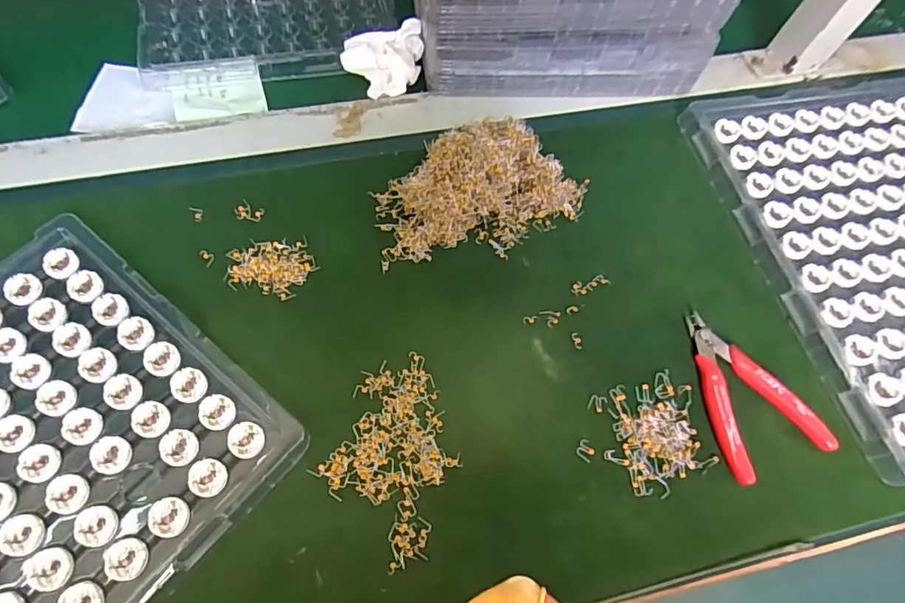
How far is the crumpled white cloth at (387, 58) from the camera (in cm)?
47.6
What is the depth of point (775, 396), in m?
0.365
